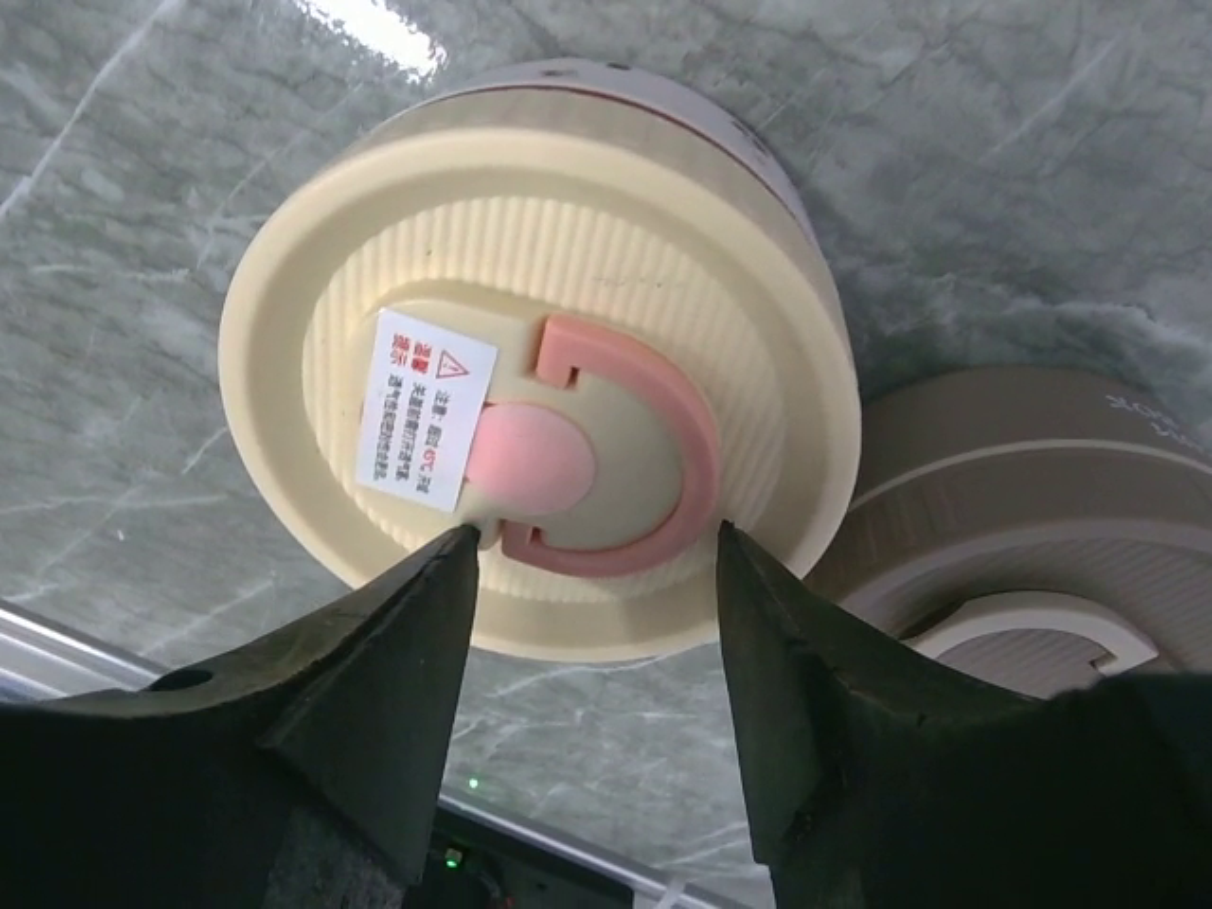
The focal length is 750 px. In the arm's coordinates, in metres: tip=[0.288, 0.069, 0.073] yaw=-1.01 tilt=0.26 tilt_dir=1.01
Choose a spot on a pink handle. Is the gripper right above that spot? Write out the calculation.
Pink handle: at (697, 440)
Going straight down, the gripper lands at: (593, 542)
Error right in the picture ≈ 0.019 m
Error up in the picture ≈ 0.028 m
Picture right, in the arm's axes = (cos(yaw), sin(yaw)) = (cos(-1.01), sin(-1.01)) = (0.532, -0.847)
Picture up, in the arm's axes = (-sin(yaw), cos(yaw)) = (0.847, 0.532)
Move = error right × picture right + error up × picture up = 0.019 × (0.532, -0.847) + 0.028 × (0.847, 0.532) = (0.034, -0.001) m
Target = tip + move = (0.288, 0.069) + (0.034, -0.001) = (0.322, 0.068) m
Length of the move = √(0.034² + (-0.001)²) = 0.034 m
Lined up (within 0.02 m)? 0.034 ≥ 0.02, so no
